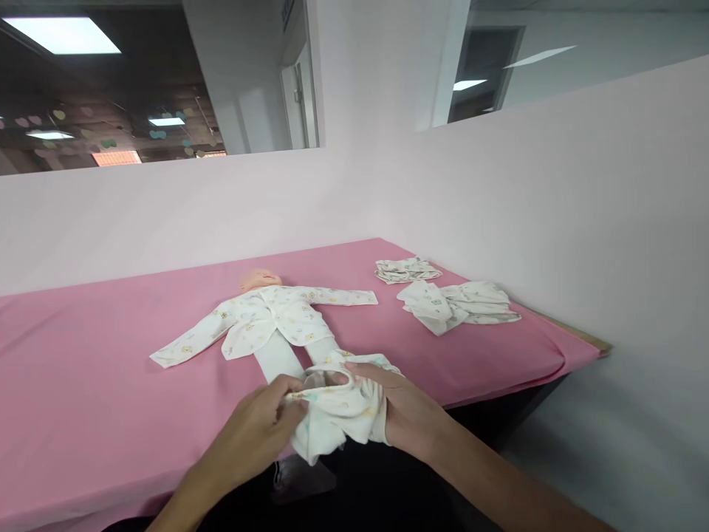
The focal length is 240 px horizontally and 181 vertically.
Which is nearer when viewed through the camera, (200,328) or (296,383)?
(296,383)

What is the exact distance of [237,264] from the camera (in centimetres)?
79.2

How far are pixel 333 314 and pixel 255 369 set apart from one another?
0.740 feet

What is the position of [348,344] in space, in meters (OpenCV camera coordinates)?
(-0.015, 0.205, 0.470)

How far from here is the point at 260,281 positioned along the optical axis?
21.60 inches

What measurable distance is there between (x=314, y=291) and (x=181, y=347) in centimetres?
32.2

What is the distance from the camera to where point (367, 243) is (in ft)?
3.374

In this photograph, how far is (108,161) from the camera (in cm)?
610.5

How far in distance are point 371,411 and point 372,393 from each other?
0.021 metres

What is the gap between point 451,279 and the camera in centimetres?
74.9

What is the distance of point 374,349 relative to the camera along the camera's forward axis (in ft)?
1.540

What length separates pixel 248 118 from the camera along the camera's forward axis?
165.4 cm

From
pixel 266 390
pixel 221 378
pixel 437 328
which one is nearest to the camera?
pixel 266 390

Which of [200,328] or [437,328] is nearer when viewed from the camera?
[200,328]

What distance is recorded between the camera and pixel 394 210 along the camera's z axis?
1046 mm

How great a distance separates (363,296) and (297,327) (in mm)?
240

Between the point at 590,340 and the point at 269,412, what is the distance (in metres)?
0.601

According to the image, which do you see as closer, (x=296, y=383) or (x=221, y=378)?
(x=296, y=383)

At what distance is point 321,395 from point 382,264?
0.537 meters

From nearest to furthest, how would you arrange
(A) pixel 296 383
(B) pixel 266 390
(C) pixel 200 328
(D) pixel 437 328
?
1. (B) pixel 266 390
2. (A) pixel 296 383
3. (C) pixel 200 328
4. (D) pixel 437 328

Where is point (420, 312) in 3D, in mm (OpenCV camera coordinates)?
(138, 138, 571)

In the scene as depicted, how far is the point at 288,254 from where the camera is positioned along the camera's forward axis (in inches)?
34.29

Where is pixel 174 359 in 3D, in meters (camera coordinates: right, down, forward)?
(-0.350, 0.247, 0.395)
